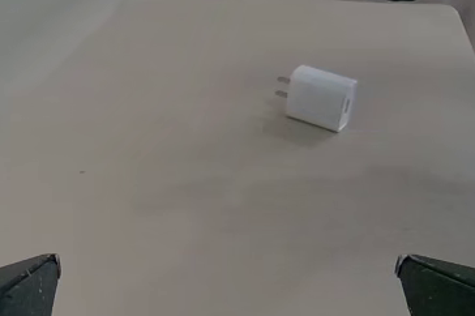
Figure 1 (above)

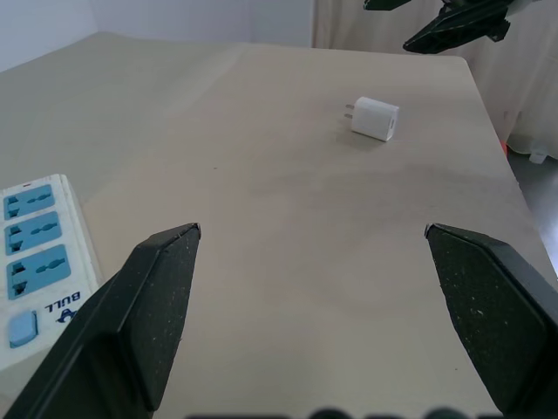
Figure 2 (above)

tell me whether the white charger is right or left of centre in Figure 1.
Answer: right
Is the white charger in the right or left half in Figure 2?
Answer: right
